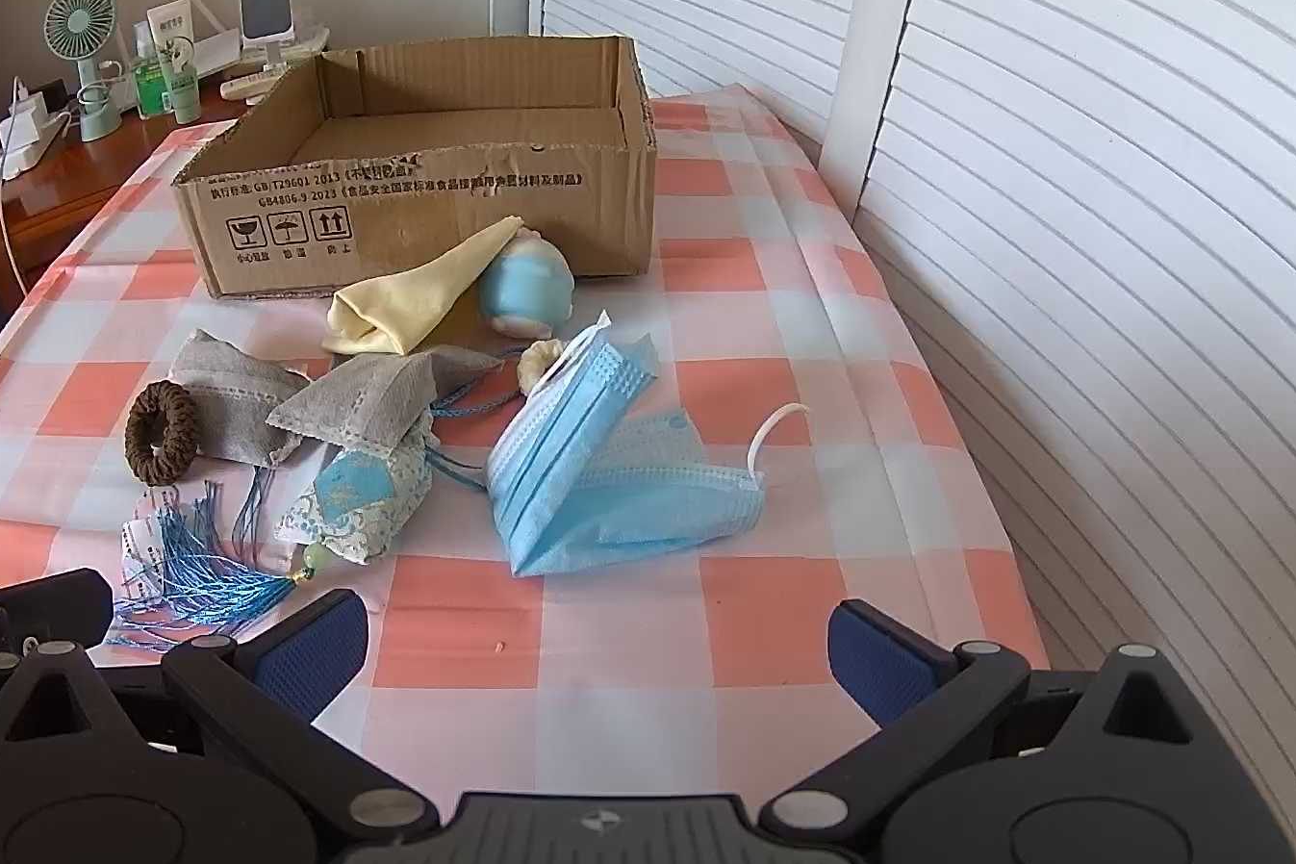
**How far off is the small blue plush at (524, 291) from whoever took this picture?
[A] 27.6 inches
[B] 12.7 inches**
B

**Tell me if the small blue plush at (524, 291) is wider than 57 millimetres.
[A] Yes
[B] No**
B

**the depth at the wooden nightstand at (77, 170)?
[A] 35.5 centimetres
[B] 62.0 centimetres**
B

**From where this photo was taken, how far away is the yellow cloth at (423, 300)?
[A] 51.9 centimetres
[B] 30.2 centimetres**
B

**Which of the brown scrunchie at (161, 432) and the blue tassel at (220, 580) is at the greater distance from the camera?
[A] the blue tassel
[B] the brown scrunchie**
B

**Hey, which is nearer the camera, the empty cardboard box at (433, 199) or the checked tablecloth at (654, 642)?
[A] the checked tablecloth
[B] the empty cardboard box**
A

